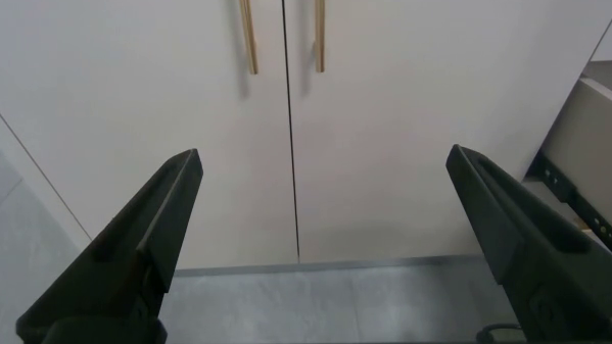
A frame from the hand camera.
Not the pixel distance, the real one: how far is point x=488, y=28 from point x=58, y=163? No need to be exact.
630 mm
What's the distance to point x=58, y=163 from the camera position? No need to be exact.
500 mm
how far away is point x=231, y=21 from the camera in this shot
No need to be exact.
384 mm
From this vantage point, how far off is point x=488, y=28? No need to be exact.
411 mm
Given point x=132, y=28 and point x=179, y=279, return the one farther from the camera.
Point x=179, y=279
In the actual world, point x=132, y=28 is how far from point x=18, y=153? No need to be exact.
284 mm
